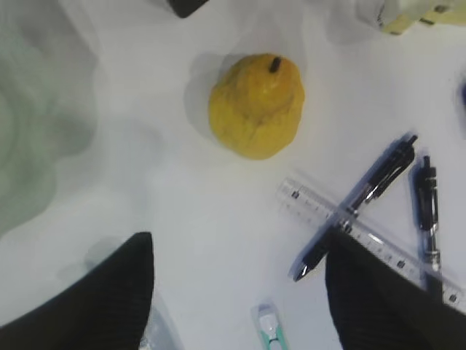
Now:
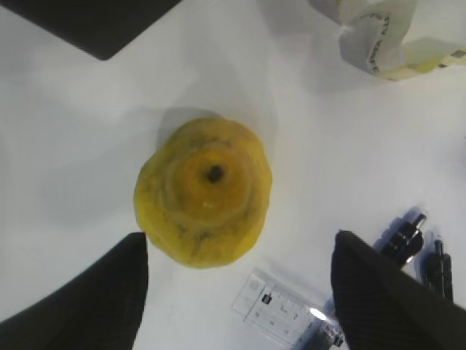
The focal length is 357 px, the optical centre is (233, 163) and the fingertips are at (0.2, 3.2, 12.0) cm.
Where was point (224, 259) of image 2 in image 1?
[270, 147]
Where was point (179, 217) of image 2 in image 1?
[244, 105]
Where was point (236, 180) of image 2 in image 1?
[287, 71]
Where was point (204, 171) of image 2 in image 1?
[266, 65]
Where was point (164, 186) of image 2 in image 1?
[236, 84]
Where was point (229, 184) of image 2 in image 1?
[282, 75]
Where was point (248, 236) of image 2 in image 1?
[287, 131]
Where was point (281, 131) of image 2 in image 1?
[309, 71]
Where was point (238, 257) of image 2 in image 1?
[279, 149]
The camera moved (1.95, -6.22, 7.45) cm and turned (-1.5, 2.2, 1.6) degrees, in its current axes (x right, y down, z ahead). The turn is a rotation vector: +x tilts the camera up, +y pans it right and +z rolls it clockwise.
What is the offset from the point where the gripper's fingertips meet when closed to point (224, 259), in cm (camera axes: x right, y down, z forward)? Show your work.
In image 1: (270, 147)
Lens distortion: small
Corrected for the turn = (270, 147) rotated by (1.5, -2.2, -1.6) degrees = (256, 137)
Parallax in y = 137 - 259 = -122 px
Pixels from centre = 137 - 163 = -26 px
Depth = (focal length * move down - pixels from centre * move ahead) / parallax = (357 * (-6.22) - (-26) * 7.45) / (-122) = (-2220.54 - (-193.7)) / (-122) = -2026.84 / (-122) = 16.6 cm
Right of the camera = (x - centre x) * depth / focal length = (224 - 233) * 16.6 / 357 = -0.4 cm
Down from the camera = (y - centre y) * depth / focal length = (259 - 163) * 16.6 / 357 = 4.5 cm
Offset = (right, down, depth) - fingertips = (-0.4, 4.5, 16.6) - (0.2, 3.2, 12.0) = (-0.6, 1.3, 4.6) cm
Between the fingers? no
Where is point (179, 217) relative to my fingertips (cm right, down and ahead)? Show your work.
In image 1: (244, 105)
Lens distortion: small
Corrected for the turn = (244, 105) rotated by (1.5, -2.2, -1.6) degrees = (229, 95)
Parallax in y = 95 - 217 = -122 px
Pixels from centre = 95 - 163 = -68 px
Depth = (focal length * move down - pixels from centre * move ahead) / parallax = (357 * (-6.22) - (-68) * 7.45) / (-122) = (-2220.54 - (-506.6)) / (-122) = -1713.94 / (-122) = 14.0 cm
Right of the camera = (x - centre x) * depth / focal length = (179 - 233) * 14.0 / 357 = -2.1 cm
Down from the camera = (y - centre y) * depth / focal length = (217 - 163) * 14.0 / 357 = 2.1 cm
Offset = (right, down, depth) - fingertips = (-2.1, 2.1, 14.0) - (0.2, 3.2, 12.0) = (-2.3, -1.1, 2.0) cm
Between the fingers? no
